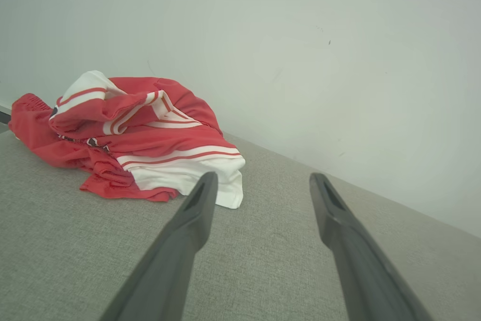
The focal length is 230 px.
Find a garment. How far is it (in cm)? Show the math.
Location: (130, 129)
Edge pixels: (9, 126), (235, 145)
Size in the image = √((235 − 9)² + (145 − 126)²) = 227 px
Real size ≈ 26.6 cm
Distance = focal length × real size / size in the image = 230 × 26.6 / 227 = 27.0 cm
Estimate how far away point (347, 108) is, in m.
0.612
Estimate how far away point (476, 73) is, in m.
0.554
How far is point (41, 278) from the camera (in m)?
0.168
